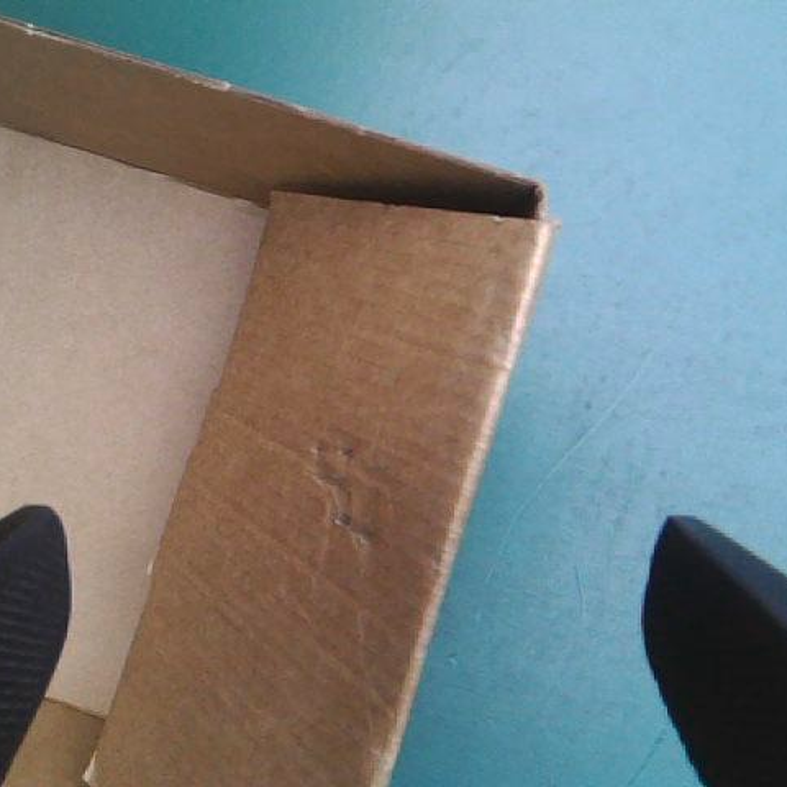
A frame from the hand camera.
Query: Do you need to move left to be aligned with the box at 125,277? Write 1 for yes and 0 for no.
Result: 1
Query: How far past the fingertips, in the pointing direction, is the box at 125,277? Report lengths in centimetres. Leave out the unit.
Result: 16.4
